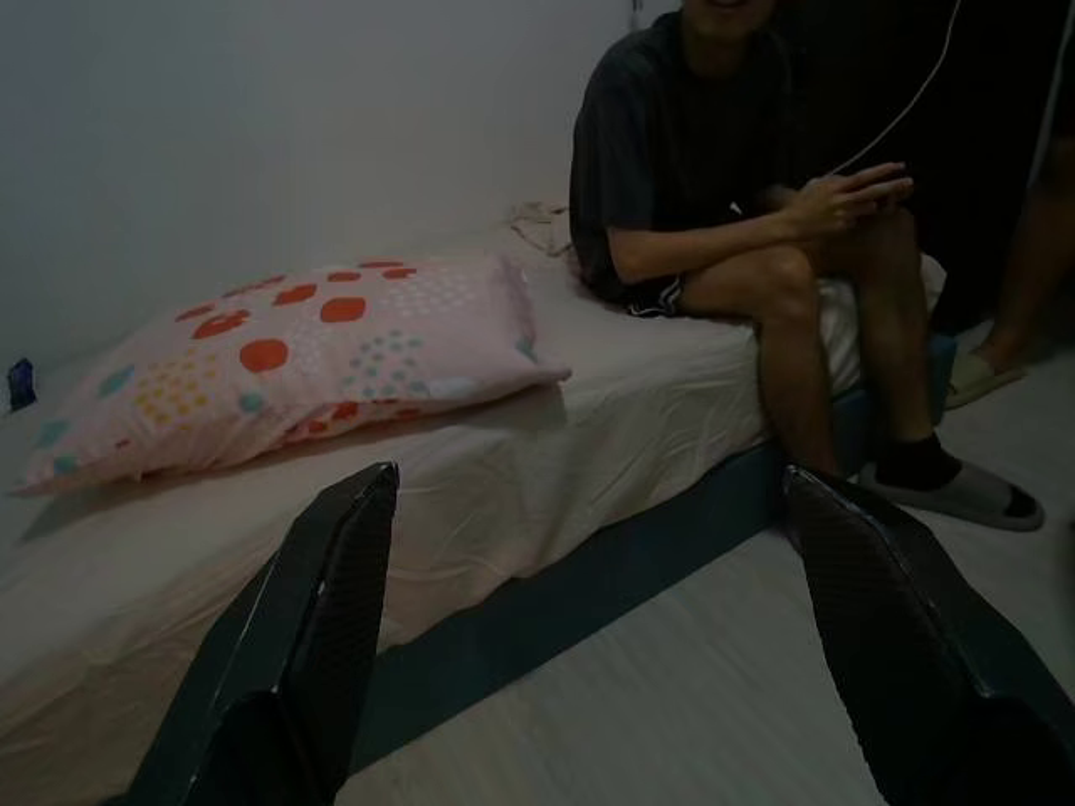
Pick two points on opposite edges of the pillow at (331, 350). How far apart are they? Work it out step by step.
True size ≈ 61.7 cm
Edge pixels: (47, 423), (529, 301)
Apparent size = √((529 - 47)² + (423 - 301)²) = 497 px
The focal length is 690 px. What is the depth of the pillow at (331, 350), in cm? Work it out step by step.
Distance from the camera = focal length × true size / apparent size = 690 × 61.7 / 497 = 85.7 cm
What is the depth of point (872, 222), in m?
1.01
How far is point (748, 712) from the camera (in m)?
0.90
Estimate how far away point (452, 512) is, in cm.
81.4
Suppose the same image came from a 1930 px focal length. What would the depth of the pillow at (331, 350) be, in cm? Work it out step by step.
Distance from the camera = focal length × true size / apparent size = 1930 × 61.7 / 497 = 239.6 cm
